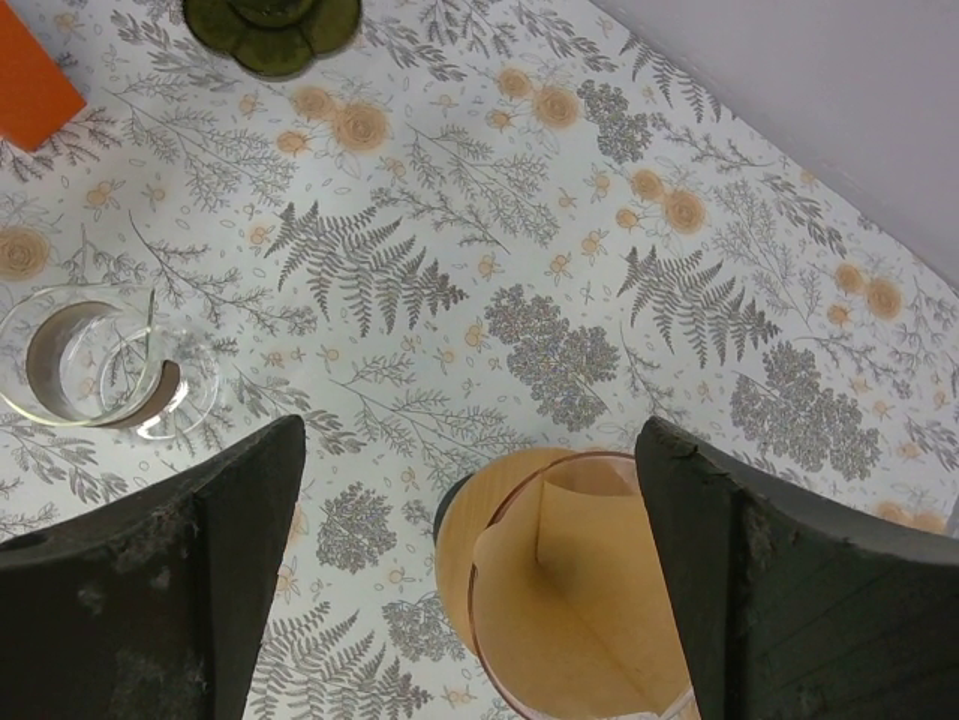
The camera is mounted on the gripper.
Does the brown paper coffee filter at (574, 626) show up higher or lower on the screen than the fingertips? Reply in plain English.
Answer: In the picture, the brown paper coffee filter at (574, 626) appears lower than the fingertips.
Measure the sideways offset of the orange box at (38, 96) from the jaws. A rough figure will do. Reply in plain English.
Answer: 293 mm left, more or less.
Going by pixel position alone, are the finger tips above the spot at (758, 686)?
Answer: Yes.
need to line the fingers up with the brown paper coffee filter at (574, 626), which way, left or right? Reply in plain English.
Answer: right
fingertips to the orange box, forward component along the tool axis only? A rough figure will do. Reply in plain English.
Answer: 314 mm forward.
